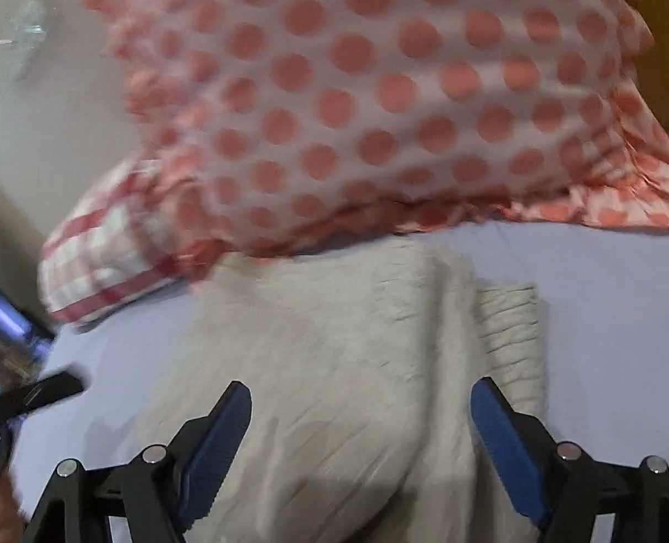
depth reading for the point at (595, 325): 16.6 centimeters
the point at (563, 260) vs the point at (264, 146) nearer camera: the point at (563, 260)
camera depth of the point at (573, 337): 16.9 centimeters
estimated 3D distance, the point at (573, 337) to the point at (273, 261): 26.1 centimeters
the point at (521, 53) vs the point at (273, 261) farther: the point at (273, 261)
